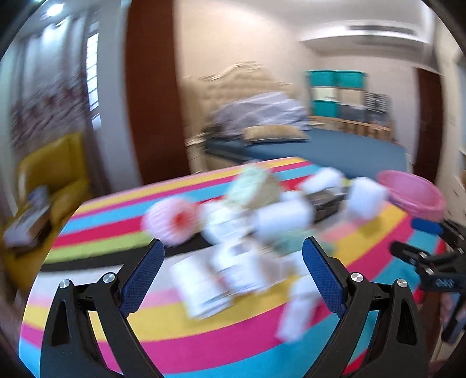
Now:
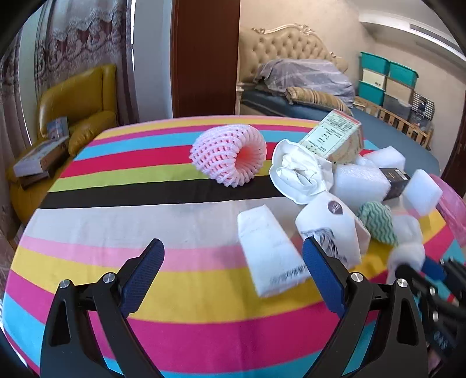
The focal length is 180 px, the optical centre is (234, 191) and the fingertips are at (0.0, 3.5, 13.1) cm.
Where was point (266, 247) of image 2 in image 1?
[192, 284]
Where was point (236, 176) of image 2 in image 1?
[178, 235]
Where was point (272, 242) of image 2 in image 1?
[196, 281]
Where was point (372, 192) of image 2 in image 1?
[294, 222]
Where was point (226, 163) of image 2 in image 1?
[168, 228]
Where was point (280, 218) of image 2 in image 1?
[207, 262]
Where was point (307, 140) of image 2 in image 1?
[229, 195]
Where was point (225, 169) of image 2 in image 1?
[168, 232]
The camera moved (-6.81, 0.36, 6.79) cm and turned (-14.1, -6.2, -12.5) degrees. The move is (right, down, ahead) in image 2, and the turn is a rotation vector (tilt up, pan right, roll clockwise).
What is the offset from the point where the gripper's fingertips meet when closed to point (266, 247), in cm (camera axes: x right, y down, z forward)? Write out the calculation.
Match in image 1: (192, 284)
Lens distortion: too large to triangulate
Depth ≈ 13.9 cm
Right of the camera ≈ 2.5 cm
Down from the camera ≈ 4.5 cm
Offset = (right, down, depth) − fingertips = (2.5, 4.5, 13.9) − (0.0, 3.5, 13.1) = (2.5, 1.0, 0.8) cm
Between the fingers? maybe
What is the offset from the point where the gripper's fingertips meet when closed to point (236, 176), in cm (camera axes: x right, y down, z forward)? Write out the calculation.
Match in image 1: (178, 235)
Lens distortion: too large to triangulate
Depth ≈ 20.8 cm
Right of the camera = (x − centre x) × depth / focal length = (236 − 234) × 20.8 / 180 = 0.2 cm
Down from the camera = (y − centre y) × depth / focal length = (176 − 191) × 20.8 / 180 = -1.7 cm
Offset = (right, down, depth) − fingertips = (0.2, -1.7, 20.8) − (0.0, 3.5, 13.1) = (0.2, -5.2, 7.7) cm
Between the fingers? no
